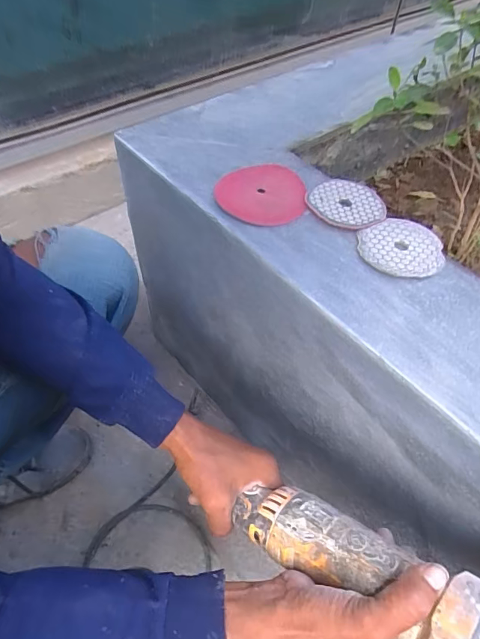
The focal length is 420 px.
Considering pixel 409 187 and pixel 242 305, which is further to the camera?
pixel 409 187

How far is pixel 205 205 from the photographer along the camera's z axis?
1.467 feet

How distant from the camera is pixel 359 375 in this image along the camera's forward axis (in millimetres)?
372

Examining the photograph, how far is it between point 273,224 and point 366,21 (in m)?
1.22

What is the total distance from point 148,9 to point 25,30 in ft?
0.76

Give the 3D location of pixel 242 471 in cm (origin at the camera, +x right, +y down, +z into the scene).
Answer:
(0.3, 14.4, 38.0)

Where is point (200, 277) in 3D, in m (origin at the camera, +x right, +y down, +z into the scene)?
(-0.050, -0.049, 0.540)

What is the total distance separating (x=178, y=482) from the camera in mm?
653

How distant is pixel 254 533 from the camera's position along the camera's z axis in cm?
35.1

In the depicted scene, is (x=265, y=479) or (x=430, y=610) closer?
(x=430, y=610)

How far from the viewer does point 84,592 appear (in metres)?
0.30

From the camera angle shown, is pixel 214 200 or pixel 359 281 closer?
pixel 359 281

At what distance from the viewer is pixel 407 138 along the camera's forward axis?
68.8 centimetres

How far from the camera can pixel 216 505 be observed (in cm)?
35.6

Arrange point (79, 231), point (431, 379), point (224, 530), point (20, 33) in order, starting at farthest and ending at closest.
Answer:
point (20, 33), point (79, 231), point (224, 530), point (431, 379)

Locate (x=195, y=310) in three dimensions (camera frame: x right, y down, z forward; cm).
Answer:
(-6.2, -0.8, 59.5)

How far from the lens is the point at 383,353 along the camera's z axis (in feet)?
1.12

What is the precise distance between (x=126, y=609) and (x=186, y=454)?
128 millimetres

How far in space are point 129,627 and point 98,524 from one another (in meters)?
0.37

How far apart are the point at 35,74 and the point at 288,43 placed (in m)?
0.67

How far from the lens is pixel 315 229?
435 millimetres

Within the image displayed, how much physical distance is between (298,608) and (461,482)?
16.5 cm

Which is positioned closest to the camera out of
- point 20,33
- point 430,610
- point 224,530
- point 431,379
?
point 430,610
